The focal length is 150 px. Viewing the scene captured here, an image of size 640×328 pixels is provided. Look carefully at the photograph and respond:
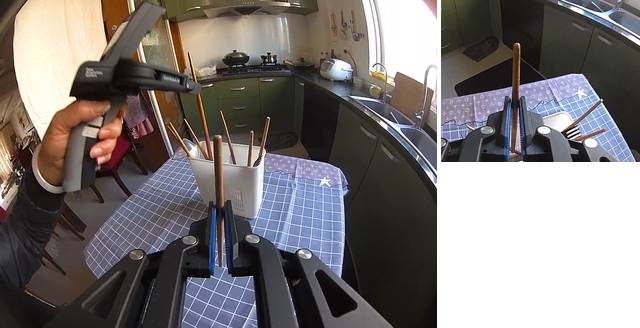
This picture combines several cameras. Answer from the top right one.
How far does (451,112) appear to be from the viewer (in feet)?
1.291

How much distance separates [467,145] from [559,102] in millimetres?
412

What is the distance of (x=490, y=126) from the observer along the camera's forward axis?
0.268ft

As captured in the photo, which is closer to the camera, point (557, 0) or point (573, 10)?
point (573, 10)

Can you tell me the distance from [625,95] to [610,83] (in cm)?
12.6

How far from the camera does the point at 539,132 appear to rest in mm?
82

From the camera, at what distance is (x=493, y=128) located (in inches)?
3.19

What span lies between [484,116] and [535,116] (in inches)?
13.78

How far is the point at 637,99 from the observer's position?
29.57 inches

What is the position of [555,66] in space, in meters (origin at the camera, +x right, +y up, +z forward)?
(0.126, 0.118, 1.213)

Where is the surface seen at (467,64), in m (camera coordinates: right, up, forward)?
(-0.813, 0.174, 1.542)

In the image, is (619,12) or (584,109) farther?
(619,12)

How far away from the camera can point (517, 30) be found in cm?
136.9

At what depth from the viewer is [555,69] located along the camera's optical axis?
124.0 centimetres

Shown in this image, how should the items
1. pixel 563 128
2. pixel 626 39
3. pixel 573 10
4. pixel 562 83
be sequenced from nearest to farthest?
pixel 563 128, pixel 562 83, pixel 626 39, pixel 573 10

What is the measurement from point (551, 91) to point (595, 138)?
206 millimetres

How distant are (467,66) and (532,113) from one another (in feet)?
5.410

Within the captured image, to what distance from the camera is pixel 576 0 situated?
106.7 cm

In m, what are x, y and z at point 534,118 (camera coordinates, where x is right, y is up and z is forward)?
(-0.004, -0.025, 0.098)

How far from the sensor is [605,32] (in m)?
0.729

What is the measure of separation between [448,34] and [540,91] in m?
1.465

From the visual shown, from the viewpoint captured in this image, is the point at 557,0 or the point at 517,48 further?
the point at 557,0

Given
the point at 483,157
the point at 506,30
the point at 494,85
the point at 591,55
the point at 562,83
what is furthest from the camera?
the point at 506,30
